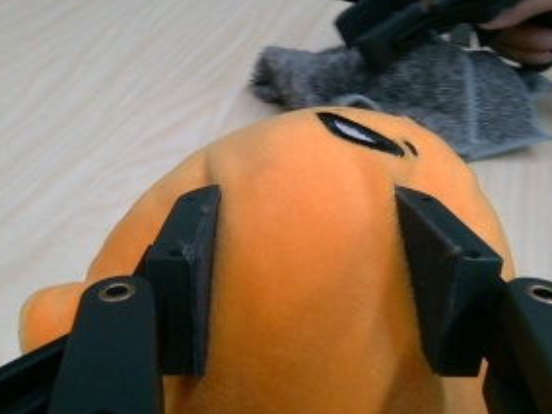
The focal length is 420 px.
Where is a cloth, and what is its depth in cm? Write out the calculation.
Pixel: (449, 86)
Edges: (268, 47), (538, 123)
Apparent span = sqrt((538 - 268)^2 + (123 - 47)^2) = 280 px
Real span: about 18.4 cm
Distance = focal length * real span / apparent span = 420 * 18.4 / 280 = 27.6 cm
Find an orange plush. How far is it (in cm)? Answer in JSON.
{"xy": [315, 360], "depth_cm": 8.2}
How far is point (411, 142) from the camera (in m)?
0.13
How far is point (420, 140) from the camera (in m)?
0.13
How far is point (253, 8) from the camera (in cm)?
39.8
